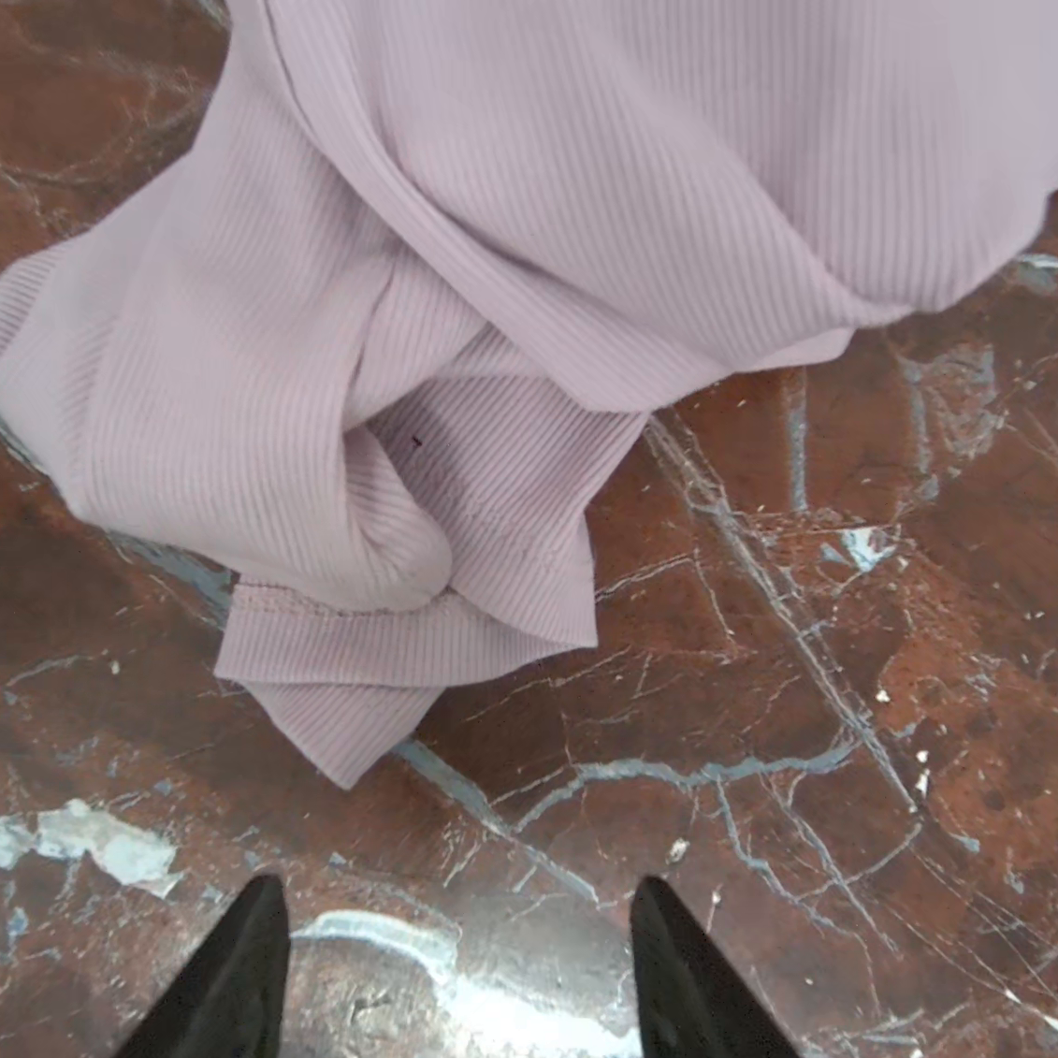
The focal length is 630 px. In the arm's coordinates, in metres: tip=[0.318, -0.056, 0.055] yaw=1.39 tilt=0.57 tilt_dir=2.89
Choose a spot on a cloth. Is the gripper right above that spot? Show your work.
Cloth: pixel (499, 216)
Going straight down, the gripper lands at: (450, 825)
Gap right in the image ≈ 0.005 m
Gap up in the image ≈ 0.100 m
Image right, in the arm's axes = (cos(yaw), sin(yaw)) = (cos(1.39), sin(1.39)) = (0.180, 0.984)
Image up, in the arm's axes = (-sin(yaw), cos(yaw)) = (-0.984, 0.180)
Move = gap right · image right + gap up · image up = 0.005 · (0.180, 0.984) + 0.100 · (-0.984, 0.180) = (-0.098, 0.023) m
Target = tip + move = (0.318, -0.056) + (-0.098, 0.023) = (0.220, -0.033) m
Distance to move = √((-0.098)² + 0.023²) = 0.101 m
Lined up (within 0.02 m)? 0.101 ≥ 0.02, so no
